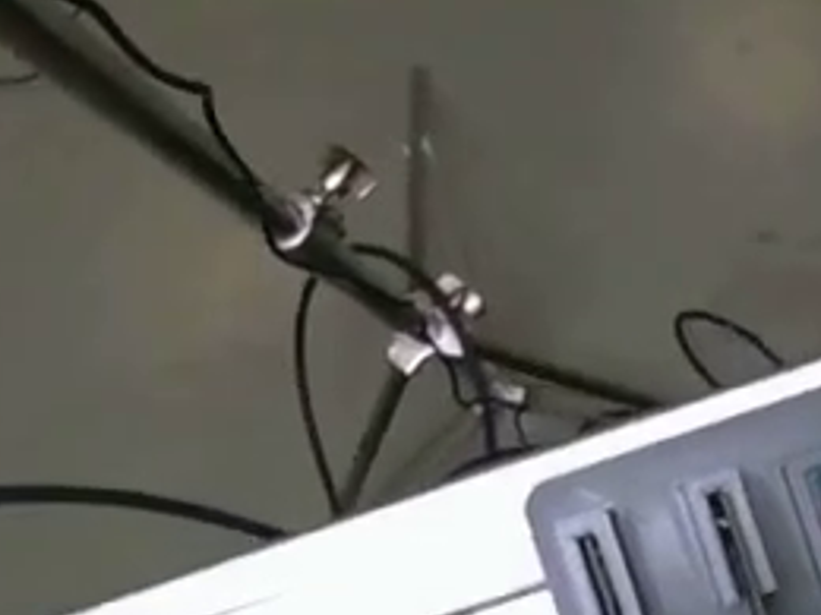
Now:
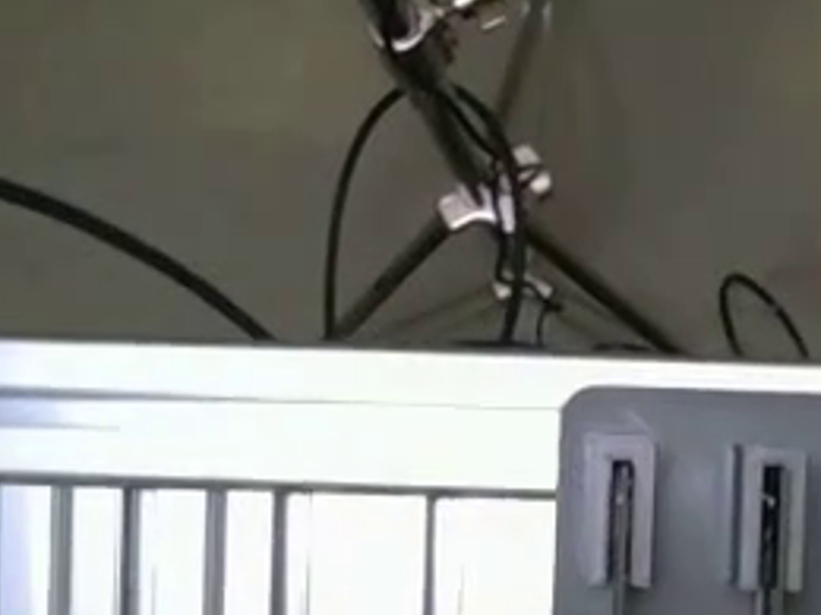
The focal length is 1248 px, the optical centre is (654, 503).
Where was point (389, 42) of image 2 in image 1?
[276, 245]
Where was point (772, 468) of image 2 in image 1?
[713, 494]
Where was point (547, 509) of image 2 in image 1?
[544, 597]
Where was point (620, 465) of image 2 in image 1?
[584, 540]
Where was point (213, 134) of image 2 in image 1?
[173, 365]
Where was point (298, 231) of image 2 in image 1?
[279, 423]
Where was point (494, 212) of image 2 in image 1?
[440, 345]
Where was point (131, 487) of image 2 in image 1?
out of view
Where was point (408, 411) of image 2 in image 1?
[397, 559]
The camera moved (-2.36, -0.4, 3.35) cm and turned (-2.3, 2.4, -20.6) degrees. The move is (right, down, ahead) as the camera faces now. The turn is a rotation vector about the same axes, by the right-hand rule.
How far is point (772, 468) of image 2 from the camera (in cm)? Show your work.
In image 1: (713, 494)
Lens distortion: small
With the camera's turn undone = (713, 494) rotated by (2.3, -2.4, 20.6) degrees = (670, 457)
Parallax in x = 670 - 772 = -102 px
Pixels from centre = 670 - 654 = 16 px
Depth = (focal length * move right - pixels from centre * move ahead) / parallax = (1248 * (-2.36) - 16 * 3.35) / (-102) = (-2945.28 - 53.6) / (-102) = -2998.88 / (-102) = 29.4 cm
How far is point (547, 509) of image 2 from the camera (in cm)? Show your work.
In image 1: (544, 597)
Lens distortion: small
With the camera's turn undone = (544, 597) rotated by (2.3, -2.4, 20.6) degrees = (475, 494)
Parallax in x = 475 - 547 = -72 px
Pixels from centre = 475 - 654 = -179 px
Depth = (focal length * move right - pixels from centre * move ahead) / parallax = (1248 * (-2.36) - (-179) * 3.35) / (-72) = (-2945.28 - (-599.65)) / (-72) = -2345.63 / (-72) = 32.6 cm
